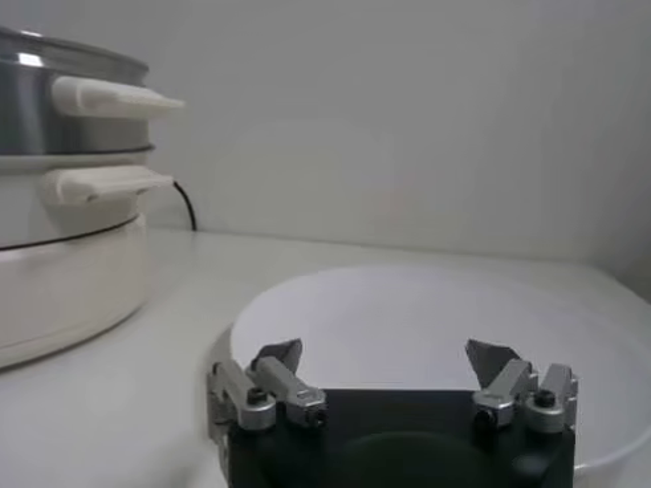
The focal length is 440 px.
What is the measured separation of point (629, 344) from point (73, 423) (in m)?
0.39

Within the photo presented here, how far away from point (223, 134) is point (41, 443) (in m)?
0.51

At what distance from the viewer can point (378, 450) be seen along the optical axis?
129 millimetres

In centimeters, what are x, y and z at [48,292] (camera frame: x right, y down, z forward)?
(-19.4, 3.4, 32.3)

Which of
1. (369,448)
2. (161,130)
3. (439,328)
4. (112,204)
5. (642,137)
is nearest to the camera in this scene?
(369,448)

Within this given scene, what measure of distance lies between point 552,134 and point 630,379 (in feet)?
1.37

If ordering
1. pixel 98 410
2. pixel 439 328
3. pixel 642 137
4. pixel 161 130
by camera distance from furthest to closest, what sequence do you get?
pixel 161 130, pixel 642 137, pixel 439 328, pixel 98 410

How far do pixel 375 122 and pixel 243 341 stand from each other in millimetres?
420

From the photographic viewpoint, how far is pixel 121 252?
0.38m

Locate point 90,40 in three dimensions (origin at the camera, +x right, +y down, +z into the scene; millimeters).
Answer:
(-355, -310, 693)

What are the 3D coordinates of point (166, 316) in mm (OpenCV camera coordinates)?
(-147, 67, 419)

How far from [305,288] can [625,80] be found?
0.52 metres

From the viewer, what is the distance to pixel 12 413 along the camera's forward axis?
28.1 cm

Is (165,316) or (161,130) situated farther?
(161,130)

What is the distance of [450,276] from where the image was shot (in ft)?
1.55

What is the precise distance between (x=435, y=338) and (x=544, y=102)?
0.41 m

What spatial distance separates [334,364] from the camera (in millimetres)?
329

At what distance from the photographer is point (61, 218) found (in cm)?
32.1

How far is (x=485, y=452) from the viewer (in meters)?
0.13

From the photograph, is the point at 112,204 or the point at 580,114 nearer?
the point at 112,204

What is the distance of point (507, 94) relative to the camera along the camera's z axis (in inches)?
23.29

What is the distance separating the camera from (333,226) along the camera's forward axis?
27.03 inches

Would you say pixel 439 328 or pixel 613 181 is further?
pixel 613 181
